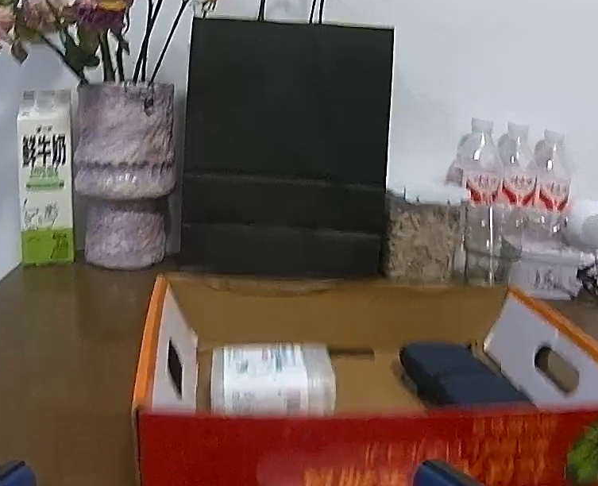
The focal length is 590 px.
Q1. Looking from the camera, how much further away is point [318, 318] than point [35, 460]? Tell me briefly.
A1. Roughly 187 mm.

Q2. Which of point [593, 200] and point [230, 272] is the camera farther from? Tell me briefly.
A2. Point [593, 200] is the more distant one.

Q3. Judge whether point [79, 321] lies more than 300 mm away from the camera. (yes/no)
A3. yes

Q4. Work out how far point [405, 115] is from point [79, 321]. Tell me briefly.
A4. 531 mm or so.

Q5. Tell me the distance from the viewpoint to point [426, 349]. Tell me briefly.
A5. It's about 488 mm away.

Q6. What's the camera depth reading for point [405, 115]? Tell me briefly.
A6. It's 836 mm away.

